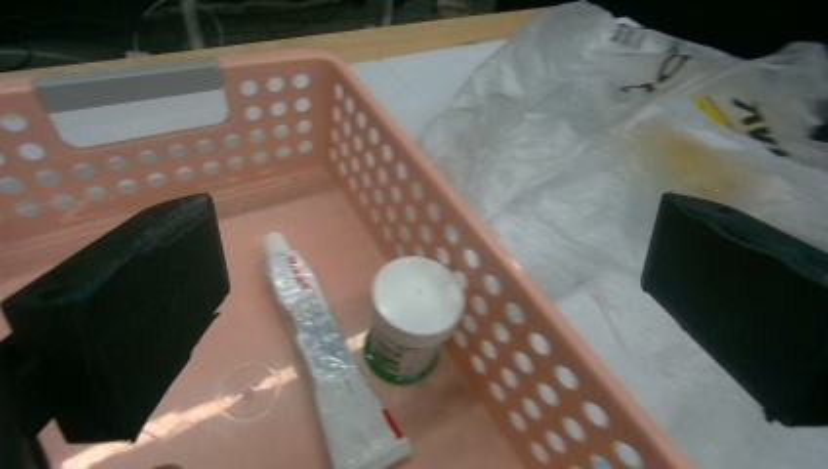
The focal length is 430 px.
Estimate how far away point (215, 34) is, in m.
1.44
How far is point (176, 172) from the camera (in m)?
0.25
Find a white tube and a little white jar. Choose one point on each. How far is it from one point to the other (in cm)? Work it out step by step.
White tube: at (370, 444), depth ~ 18.5 cm
Little white jar: at (418, 298), depth ~ 18.2 cm
Difference in the image plane ~ 6.8 cm
Depth difference = 18.5 - 18.2 = 0.3 cm
Straight-line distance = sqrt(difference in the image plane**2 + depth difference**2) = sqrt(6.8**2 + 0.3**2) = 6.8 cm
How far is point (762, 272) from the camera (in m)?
0.06
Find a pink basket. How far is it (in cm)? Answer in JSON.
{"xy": [311, 170], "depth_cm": 29.5}
